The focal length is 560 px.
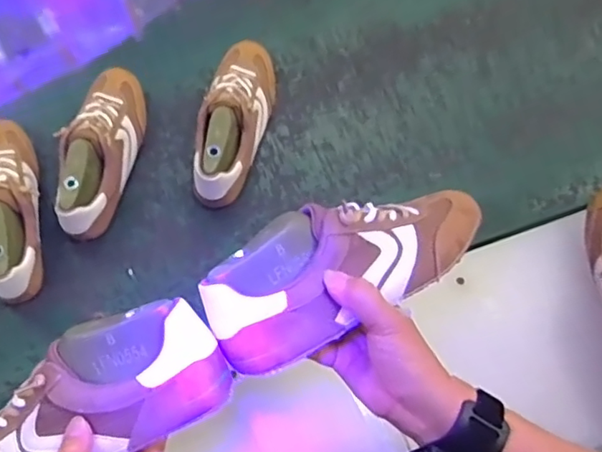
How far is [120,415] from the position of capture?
1.194 feet

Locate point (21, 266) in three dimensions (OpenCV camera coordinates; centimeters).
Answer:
(-33.2, 4.7, 62.0)

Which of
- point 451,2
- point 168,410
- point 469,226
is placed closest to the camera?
point 168,410

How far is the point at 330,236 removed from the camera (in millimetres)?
420

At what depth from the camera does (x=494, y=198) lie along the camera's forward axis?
0.816 metres

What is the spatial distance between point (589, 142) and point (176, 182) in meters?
0.584

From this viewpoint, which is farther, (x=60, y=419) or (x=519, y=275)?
(x=519, y=275)

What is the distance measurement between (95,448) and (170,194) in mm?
440

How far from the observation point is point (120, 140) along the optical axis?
2.379 ft

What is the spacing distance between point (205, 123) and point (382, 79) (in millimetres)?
300

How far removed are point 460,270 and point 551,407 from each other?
0.189 m

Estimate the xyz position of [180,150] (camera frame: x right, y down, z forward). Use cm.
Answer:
(-17.4, -10.7, 79.0)

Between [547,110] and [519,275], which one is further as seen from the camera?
[547,110]

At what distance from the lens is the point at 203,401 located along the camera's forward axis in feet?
1.226

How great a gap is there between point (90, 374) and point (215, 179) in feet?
1.169

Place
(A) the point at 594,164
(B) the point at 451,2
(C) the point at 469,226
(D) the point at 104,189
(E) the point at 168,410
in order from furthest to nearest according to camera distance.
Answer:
(B) the point at 451,2
(A) the point at 594,164
(D) the point at 104,189
(C) the point at 469,226
(E) the point at 168,410

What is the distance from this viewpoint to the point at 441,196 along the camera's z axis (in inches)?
19.97

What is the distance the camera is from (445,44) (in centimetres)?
90.8

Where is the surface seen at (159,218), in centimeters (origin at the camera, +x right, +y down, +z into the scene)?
(-19.4, -1.0, 73.7)

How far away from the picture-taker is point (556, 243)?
712mm

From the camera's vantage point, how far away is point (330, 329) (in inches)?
16.25

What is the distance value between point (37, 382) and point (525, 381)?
21.93 inches

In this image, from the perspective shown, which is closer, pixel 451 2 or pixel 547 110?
pixel 547 110
